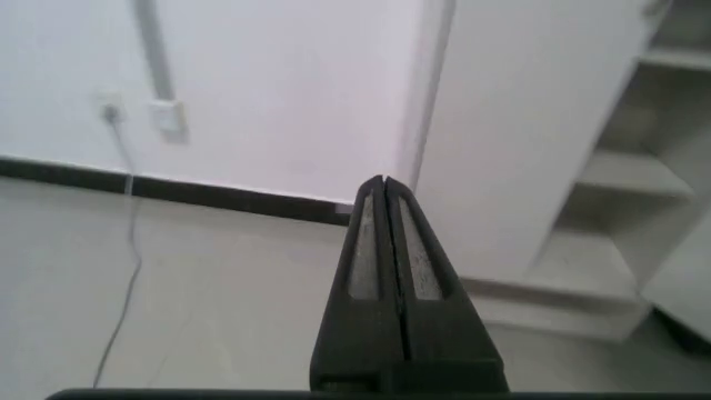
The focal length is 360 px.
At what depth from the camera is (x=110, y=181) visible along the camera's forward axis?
2.696ft

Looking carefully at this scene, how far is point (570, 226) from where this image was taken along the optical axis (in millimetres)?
686

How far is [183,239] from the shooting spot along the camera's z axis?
0.764 meters

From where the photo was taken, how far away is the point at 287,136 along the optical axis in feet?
2.388

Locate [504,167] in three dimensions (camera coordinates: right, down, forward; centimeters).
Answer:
(20.2, -4.9, 47.8)

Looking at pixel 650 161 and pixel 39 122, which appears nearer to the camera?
pixel 650 161

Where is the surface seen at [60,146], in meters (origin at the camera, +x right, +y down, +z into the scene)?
(-0.643, -0.129, 0.792)

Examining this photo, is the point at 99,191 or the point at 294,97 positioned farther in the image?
the point at 99,191

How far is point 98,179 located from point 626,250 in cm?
108.8

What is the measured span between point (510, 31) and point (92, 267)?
0.806 meters

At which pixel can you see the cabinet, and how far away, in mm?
[522,145], 457 mm

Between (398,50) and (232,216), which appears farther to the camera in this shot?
(232,216)

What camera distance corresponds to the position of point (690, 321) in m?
0.527

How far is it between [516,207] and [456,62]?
22.8cm

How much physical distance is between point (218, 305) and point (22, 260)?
40.5cm

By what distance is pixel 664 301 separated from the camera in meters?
0.548

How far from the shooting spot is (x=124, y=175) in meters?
0.808

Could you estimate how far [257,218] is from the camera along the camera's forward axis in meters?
0.815
